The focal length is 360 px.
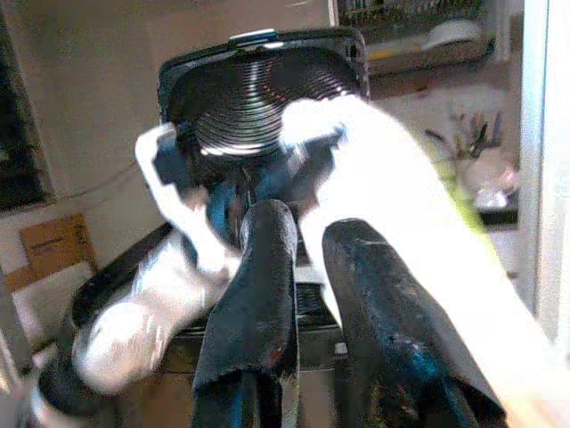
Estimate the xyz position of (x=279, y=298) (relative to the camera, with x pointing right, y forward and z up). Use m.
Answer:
(-0.001, 0.063, -0.015)

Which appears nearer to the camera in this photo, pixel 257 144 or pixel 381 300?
pixel 381 300

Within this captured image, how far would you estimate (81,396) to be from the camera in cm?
25.3

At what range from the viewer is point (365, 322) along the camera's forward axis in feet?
0.207

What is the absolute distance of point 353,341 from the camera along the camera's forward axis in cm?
6.7

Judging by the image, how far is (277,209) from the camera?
0.102 m

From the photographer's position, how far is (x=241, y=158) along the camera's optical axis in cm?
75.8

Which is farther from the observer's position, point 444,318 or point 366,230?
point 366,230

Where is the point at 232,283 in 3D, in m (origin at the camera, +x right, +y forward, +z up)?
(-0.010, 0.068, -0.014)

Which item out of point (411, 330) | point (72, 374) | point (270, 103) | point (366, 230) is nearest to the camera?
point (411, 330)

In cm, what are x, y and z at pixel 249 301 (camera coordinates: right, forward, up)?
(-0.6, 6.2, -1.6)

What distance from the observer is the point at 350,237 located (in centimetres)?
8.3

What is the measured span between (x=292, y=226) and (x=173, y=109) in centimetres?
73.5

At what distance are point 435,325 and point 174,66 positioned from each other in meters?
0.792

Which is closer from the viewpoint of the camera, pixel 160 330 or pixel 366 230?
pixel 366 230

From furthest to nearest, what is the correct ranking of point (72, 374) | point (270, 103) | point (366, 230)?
point (270, 103)
point (72, 374)
point (366, 230)

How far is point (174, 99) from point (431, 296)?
2.551 feet

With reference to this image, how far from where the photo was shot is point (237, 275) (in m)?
0.070

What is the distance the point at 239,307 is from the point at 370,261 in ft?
0.089

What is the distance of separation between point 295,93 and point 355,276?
2.225 ft

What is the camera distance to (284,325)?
0.192 ft

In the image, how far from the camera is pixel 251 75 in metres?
0.715
